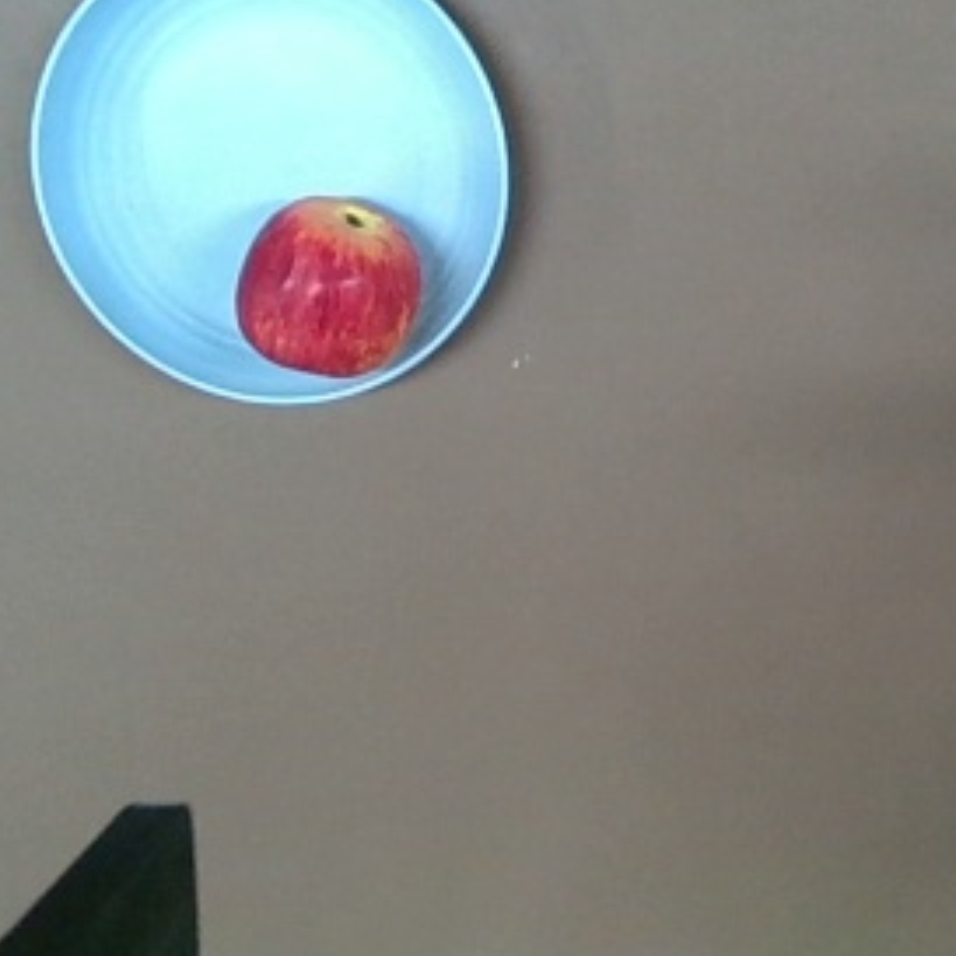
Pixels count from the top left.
### How wide does the hand have to open to take the apple @ (334,271)? Answer in cm. Write numbers in words.
seven centimetres

### Camera-to-blue plate @ (257,68) range? Answer in cm. Write numbers in words.
fifty-seven centimetres

### Calculate the distance from the blue plate @ (257,68) to the apple @ (334,271). Answer in cm. Write numbers in words.
ten centimetres

